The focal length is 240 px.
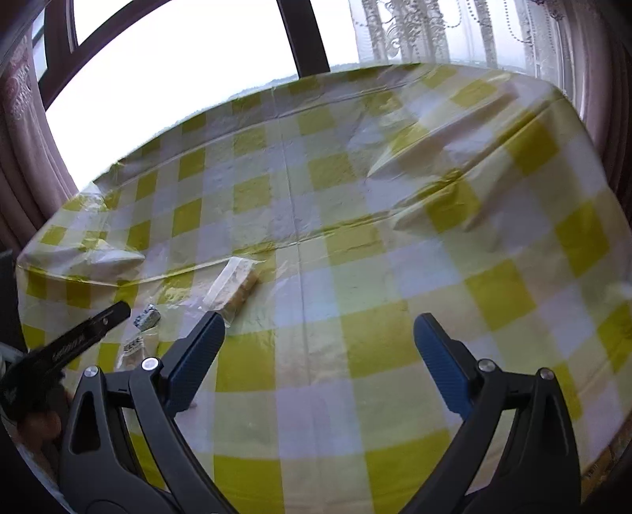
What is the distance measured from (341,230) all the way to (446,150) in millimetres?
150

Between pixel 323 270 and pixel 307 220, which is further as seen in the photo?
pixel 307 220

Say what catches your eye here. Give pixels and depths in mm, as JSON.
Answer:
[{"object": "biscuit bar", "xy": [234, 286], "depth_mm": 226}, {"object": "flat packet", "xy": [134, 350], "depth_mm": 183}, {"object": "sweet", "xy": [148, 316], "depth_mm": 223}]

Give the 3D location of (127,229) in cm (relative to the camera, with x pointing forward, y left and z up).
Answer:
(33.6, 34.4, 4.0)

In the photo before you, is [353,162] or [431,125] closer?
[431,125]

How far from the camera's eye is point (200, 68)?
0.43m

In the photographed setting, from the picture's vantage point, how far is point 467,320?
16.2 cm

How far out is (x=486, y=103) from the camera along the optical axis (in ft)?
0.62

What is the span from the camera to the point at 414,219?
0.780 ft

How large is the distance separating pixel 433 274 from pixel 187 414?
0.25 metres

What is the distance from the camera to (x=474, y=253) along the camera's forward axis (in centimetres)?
19.6

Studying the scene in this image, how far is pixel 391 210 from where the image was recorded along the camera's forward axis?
0.839ft

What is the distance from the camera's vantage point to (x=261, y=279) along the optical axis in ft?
0.80

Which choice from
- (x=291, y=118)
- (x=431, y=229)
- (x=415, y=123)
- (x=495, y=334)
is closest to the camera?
(x=495, y=334)

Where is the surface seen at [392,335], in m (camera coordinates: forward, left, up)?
(0.172, -0.055, -0.063)

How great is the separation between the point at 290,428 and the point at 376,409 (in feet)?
0.20

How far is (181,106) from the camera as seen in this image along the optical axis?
1.590 ft

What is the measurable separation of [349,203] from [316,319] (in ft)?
0.46
